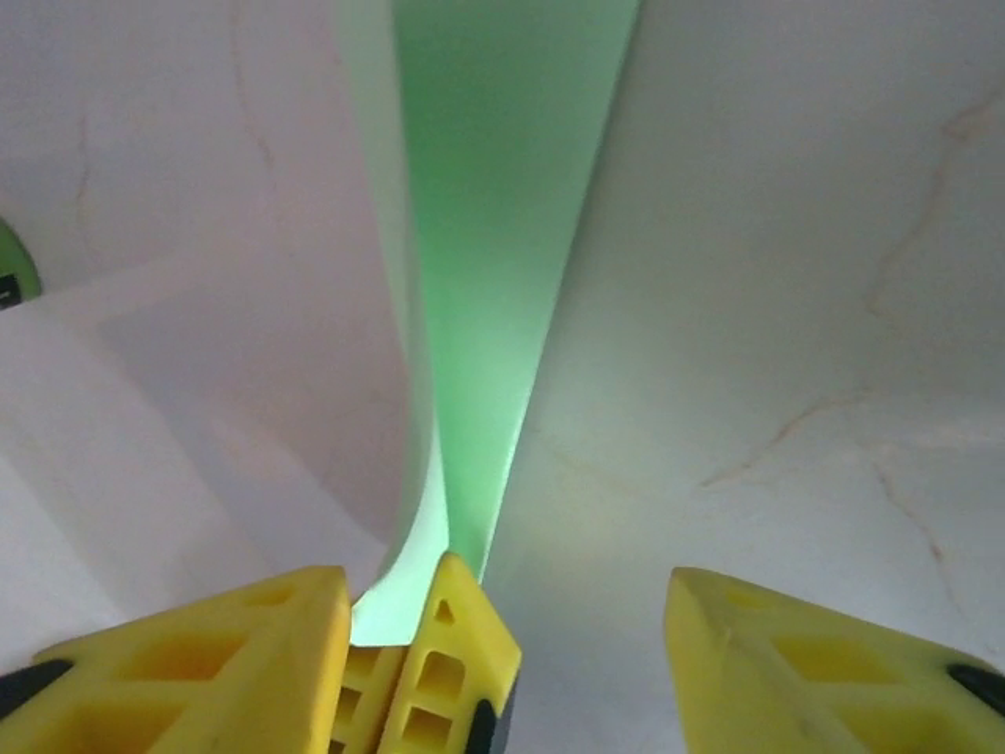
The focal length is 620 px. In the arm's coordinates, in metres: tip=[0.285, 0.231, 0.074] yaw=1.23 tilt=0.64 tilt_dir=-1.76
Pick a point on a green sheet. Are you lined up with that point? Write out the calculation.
Green sheet: pixel (497, 102)
Spot straight below the gripper: (671, 413)
Offset right in the image ≈ -0.045 m
Offset up in the image ≈ 0.061 m
Image right, in the arm's axes = (cos(yaw), sin(yaw)) = (cos(1.23), sin(1.23)) = (0.334, 0.942)
Image up, in the arm's axes = (-sin(yaw), cos(yaw)) = (-0.942, 0.334)
Move = offset right · image right + offset up · image up = -0.045 · (0.334, 0.942) + 0.061 · (-0.942, 0.334) = (-0.072, -0.022) m
Target = tip + move = (0.285, 0.231) + (-0.072, -0.022) = (0.213, 0.209) m
Length of the move = √((-0.072)² + (-0.022)²) = 0.075 m
Lined up (within 0.02 m)? 0.075 ≥ 0.02, so no
